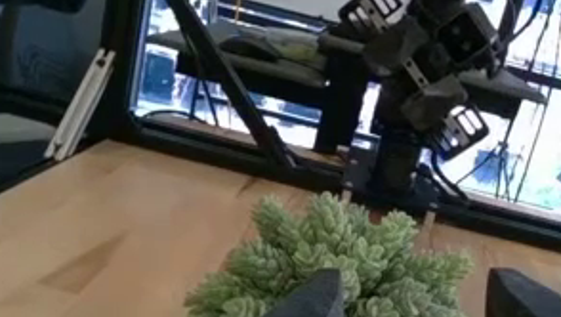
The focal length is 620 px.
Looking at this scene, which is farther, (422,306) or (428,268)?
(428,268)

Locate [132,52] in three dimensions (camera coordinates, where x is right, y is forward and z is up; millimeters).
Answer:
(-172, 772, 125)

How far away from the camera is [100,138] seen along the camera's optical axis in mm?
801

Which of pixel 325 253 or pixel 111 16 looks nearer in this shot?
pixel 325 253

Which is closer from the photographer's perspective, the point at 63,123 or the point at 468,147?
the point at 468,147

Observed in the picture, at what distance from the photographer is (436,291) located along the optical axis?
30.5cm

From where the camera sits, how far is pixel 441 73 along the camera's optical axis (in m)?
0.598

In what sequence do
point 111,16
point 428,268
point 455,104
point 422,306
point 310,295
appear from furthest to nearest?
point 111,16
point 455,104
point 428,268
point 422,306
point 310,295

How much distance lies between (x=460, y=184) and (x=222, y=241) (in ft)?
1.263

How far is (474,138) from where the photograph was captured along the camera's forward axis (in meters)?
0.606

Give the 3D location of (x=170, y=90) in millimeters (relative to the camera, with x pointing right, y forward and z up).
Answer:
(-139, 835, 87)

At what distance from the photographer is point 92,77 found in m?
0.758

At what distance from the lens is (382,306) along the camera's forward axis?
0.273 meters

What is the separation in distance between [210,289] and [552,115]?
3484mm

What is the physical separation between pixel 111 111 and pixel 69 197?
0.203m

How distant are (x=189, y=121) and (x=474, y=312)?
18.48 inches

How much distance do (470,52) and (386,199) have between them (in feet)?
0.727

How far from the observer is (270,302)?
27.8 centimetres

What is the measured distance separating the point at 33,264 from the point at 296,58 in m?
0.928

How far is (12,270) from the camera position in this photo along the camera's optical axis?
0.473 metres

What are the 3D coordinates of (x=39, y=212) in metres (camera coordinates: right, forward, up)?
(-0.208, 0.571, -0.048)

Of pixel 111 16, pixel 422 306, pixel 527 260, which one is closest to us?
pixel 422 306

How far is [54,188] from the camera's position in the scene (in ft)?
2.059
